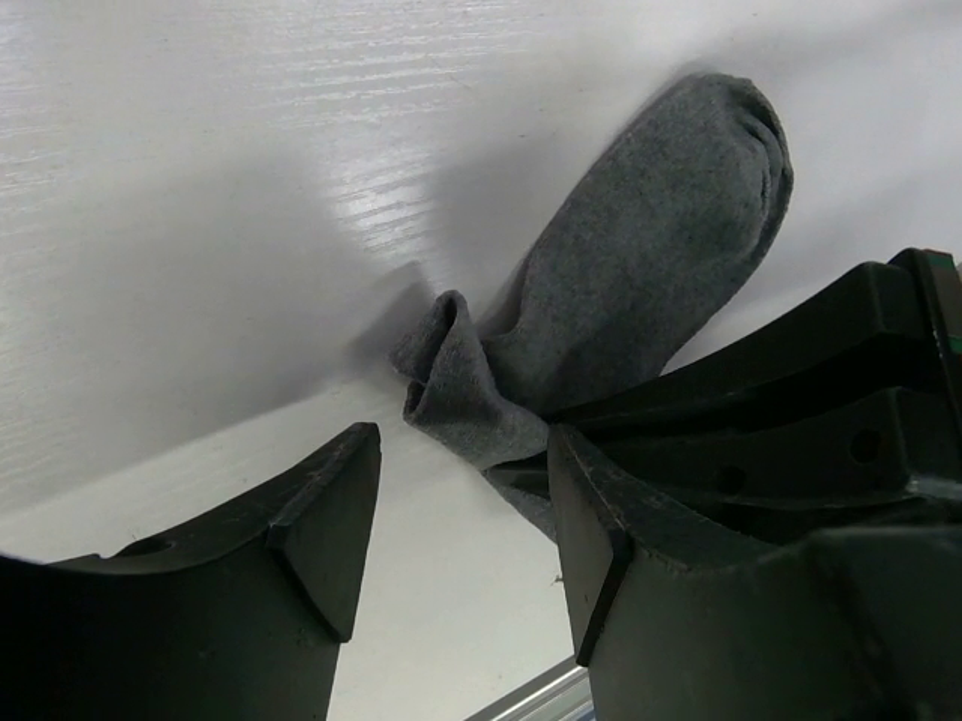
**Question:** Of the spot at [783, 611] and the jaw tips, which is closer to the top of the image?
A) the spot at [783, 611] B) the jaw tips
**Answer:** B

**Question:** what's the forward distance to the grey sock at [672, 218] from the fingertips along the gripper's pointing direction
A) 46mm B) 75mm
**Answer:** B

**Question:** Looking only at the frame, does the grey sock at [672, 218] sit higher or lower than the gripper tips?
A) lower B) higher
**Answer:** B

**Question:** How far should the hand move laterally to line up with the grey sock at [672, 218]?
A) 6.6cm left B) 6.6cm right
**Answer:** B

